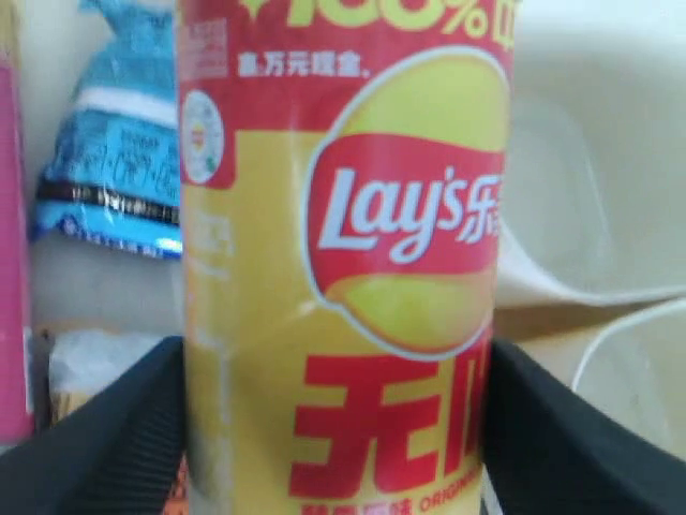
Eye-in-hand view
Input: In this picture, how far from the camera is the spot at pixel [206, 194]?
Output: 8.3 cm.
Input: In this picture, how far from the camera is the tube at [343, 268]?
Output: 7.7 cm.
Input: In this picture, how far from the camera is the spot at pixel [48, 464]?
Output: 6.8 cm.
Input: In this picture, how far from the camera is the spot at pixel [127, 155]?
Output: 26.6 cm.
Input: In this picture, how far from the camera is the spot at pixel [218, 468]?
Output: 8.8 cm.
